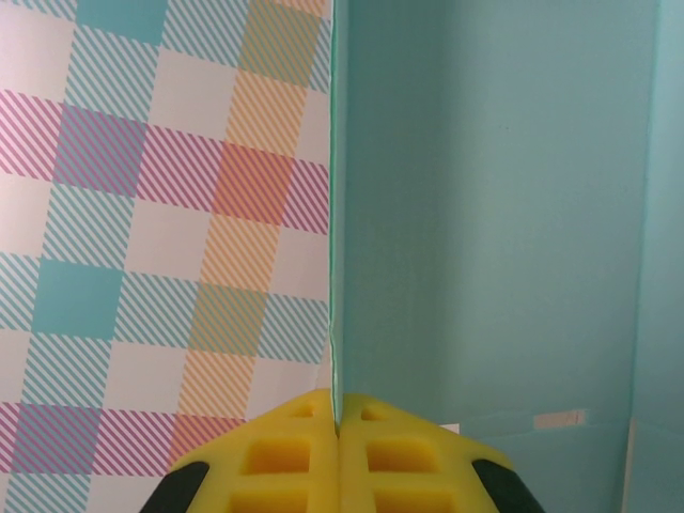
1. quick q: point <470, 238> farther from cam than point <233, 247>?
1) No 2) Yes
1
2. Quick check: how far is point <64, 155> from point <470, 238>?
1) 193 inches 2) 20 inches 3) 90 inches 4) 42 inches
2
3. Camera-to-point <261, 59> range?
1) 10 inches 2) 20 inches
2
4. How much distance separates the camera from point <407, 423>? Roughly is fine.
3 inches
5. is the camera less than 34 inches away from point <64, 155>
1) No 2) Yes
2
